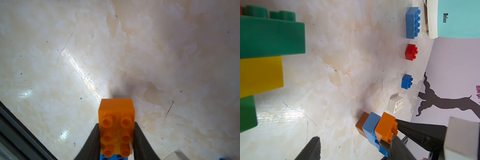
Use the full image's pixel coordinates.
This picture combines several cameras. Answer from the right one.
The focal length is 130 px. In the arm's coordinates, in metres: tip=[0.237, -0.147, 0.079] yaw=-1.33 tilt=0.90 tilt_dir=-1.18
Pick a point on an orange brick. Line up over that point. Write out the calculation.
Orange brick: at (385, 128)
Where the gripper would land: (305, 110)
Error right in the picture ~ 0.088 m
Error up in the picture ~ -0.056 m
Picture right, in the arm's axes = (cos(yaw), sin(yaw)) = (cos(-1.33), sin(-1.33)) = (0.238, -0.971)
Picture up, in the arm's axes = (-sin(yaw), cos(yaw)) = (0.971, 0.238)
Move = error right * picture right + error up * picture up = 0.088 * (0.238, -0.971) + (-0.056) * (0.971, 0.238) = (-0.033, -0.099) m
New position = tip + move = (0.237, -0.147) + (-0.033, -0.099) = (0.204, -0.246) m
Length of the move = sqrt((-0.033)**2 + (-0.099)**2) = 0.104 m
Lined up already (within 0.02 m)? 0.104 >= 0.02, so no
